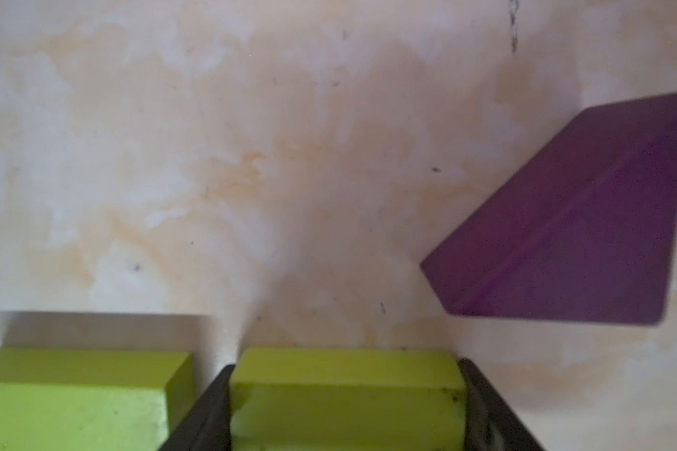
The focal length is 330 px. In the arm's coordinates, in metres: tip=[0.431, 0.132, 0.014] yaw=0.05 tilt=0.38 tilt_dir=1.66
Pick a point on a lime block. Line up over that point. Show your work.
Lime block: pixel (347, 425)
Where the gripper would land: (337, 388)
Gap right in the image ≈ 0.003 m
Gap up in the image ≈ 0.000 m
Image right, in the arm's axes = (cos(yaw), sin(yaw)) = (cos(0.05), sin(0.05)) = (0.999, 0.050)
Image up, in the arm's axes = (-sin(yaw), cos(yaw)) = (-0.050, 0.999)
Move = gap right × image right + gap up × image up = 0.003 × (0.999, 0.050) + 0.000 × (-0.050, 0.999) = (0.003, 0.000) m
New position = tip + move = (0.431, 0.132) + (0.003, 0.000) = (0.434, 0.132) m
Distance to move = √(0.003² + 0.000²) = 0.003 m
Already lined up (within 0.02 m)? 0.003 < 0.02, so yes
